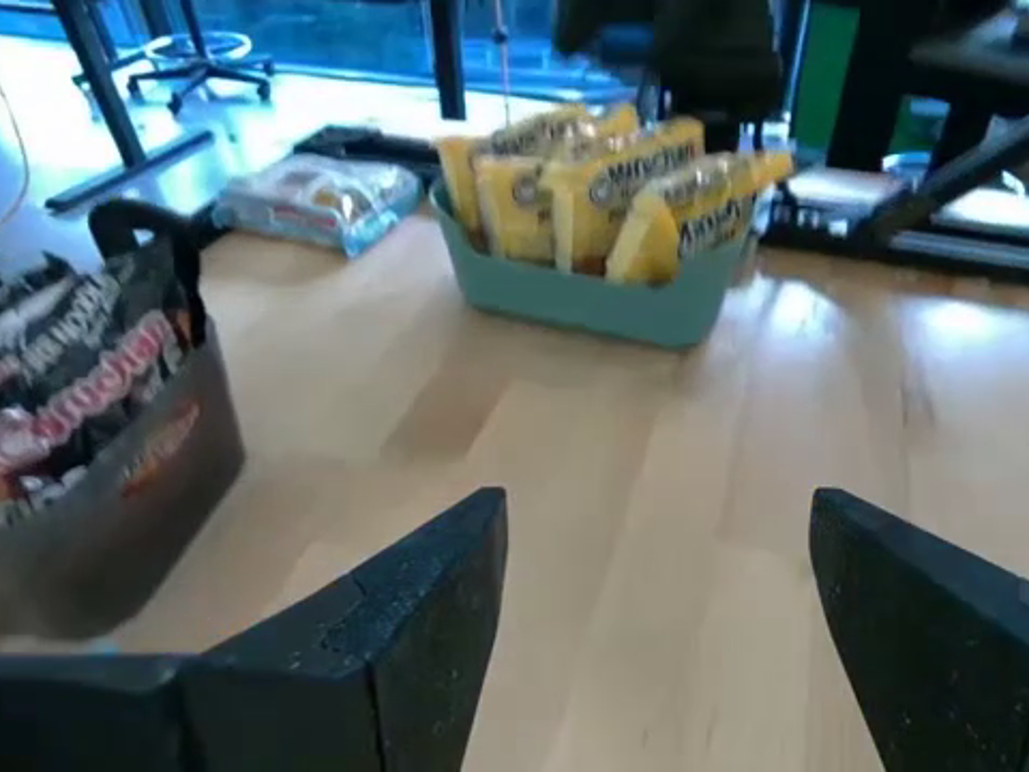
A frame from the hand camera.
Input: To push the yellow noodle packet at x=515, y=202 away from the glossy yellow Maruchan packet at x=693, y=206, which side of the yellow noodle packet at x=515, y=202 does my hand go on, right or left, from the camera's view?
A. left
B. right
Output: B
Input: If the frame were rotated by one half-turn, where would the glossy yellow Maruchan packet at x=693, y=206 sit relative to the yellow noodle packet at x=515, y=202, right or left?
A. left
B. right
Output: A
